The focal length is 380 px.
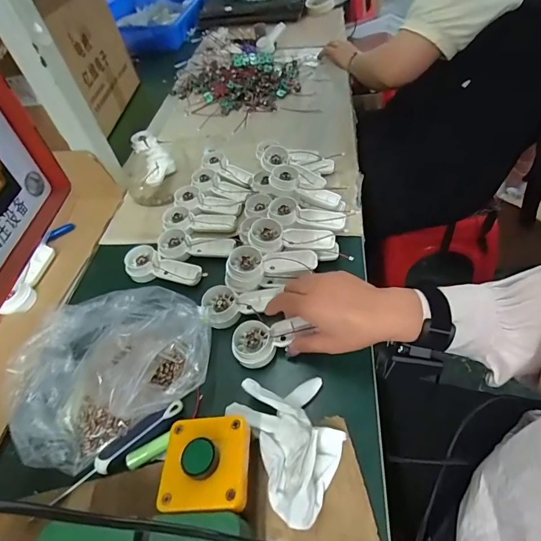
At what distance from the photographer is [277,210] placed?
1.731ft

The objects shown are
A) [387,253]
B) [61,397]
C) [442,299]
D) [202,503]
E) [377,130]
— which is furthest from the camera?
[387,253]

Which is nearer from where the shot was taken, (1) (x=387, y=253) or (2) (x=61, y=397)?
(2) (x=61, y=397)

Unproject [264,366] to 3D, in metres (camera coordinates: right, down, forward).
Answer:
(-0.005, 0.107, 0.437)

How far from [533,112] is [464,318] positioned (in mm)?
592

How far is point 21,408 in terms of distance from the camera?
409 millimetres

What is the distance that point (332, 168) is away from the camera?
2.029ft

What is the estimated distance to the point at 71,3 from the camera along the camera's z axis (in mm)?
694

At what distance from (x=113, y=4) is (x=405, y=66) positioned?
4.411 feet

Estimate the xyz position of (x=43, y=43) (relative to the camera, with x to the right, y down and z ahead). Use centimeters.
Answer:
(-29.3, -29.3, 48.2)

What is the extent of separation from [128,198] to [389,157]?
558 mm

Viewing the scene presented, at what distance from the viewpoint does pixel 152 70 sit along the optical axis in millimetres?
1118

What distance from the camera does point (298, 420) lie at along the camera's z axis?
0.377m

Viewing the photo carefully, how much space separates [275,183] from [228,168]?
0.143m

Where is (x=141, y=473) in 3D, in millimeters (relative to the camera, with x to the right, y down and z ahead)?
(-121, 190, 384)

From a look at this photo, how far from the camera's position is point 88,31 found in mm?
768

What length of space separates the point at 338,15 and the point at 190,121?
2.464ft

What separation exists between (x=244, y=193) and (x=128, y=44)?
83.6 centimetres

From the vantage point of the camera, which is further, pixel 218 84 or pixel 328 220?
pixel 218 84

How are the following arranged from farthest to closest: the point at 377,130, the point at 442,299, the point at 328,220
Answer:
the point at 377,130 → the point at 328,220 → the point at 442,299

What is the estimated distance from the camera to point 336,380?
43.1 cm

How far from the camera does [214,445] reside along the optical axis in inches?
13.06

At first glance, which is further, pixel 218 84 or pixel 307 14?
pixel 307 14
